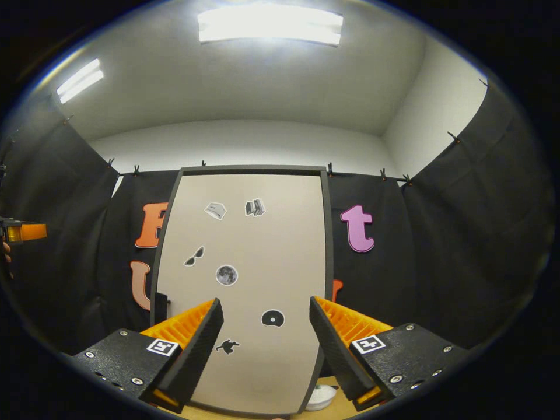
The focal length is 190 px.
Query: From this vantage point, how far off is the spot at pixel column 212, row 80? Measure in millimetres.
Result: 1422
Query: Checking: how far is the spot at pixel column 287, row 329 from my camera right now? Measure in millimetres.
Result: 304
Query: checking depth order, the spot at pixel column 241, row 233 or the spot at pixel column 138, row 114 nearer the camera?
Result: spot at pixel column 241, row 233
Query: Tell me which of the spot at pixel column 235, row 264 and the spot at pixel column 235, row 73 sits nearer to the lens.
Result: spot at pixel column 235, row 264
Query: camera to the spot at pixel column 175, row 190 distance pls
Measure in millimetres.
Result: 472
